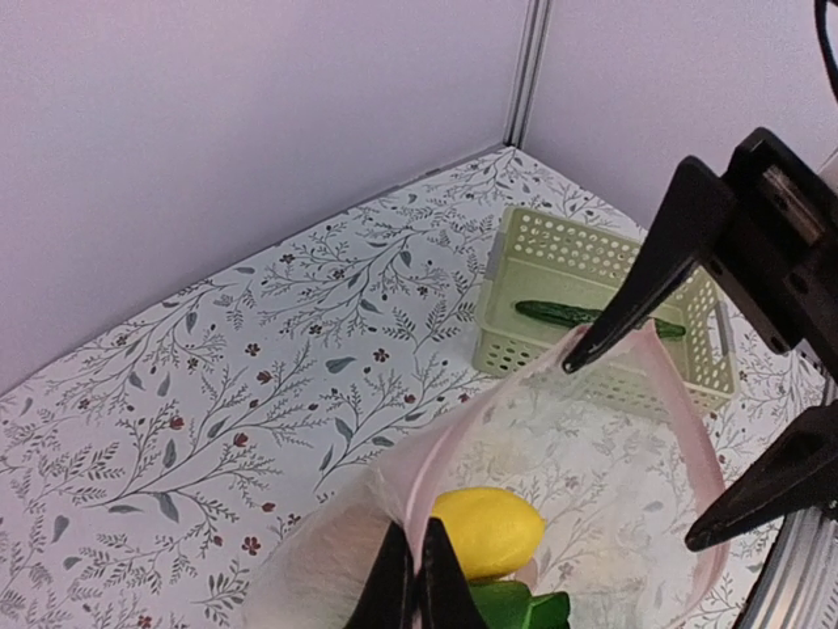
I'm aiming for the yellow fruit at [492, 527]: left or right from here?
right
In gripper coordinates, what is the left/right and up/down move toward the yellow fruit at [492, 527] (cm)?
right 4.4 and down 12.6
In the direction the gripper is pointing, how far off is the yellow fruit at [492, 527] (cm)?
9.4
